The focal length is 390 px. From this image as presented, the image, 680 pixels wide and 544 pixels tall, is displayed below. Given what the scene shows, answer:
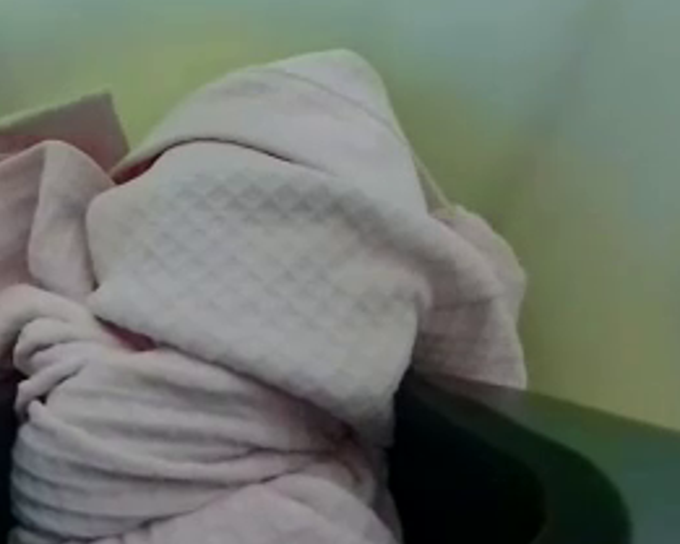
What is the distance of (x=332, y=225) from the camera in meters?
0.071

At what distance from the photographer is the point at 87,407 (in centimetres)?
5.7

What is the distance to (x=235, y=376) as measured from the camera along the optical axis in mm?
63

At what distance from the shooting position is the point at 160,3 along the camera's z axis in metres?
0.223

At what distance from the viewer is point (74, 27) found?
0.218 metres

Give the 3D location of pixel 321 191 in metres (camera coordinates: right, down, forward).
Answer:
(-0.003, -0.014, 0.069)

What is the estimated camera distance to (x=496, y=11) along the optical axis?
0.769ft

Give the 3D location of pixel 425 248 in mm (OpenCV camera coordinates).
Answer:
(16, -4, 79)

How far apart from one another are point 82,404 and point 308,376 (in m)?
0.038

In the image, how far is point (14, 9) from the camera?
0.196m

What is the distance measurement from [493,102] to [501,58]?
0.031 m

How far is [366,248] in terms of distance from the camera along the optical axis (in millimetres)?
75

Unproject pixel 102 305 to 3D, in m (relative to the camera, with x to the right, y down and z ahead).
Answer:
(-0.041, 0.008, 0.062)

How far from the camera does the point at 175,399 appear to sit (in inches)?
2.36
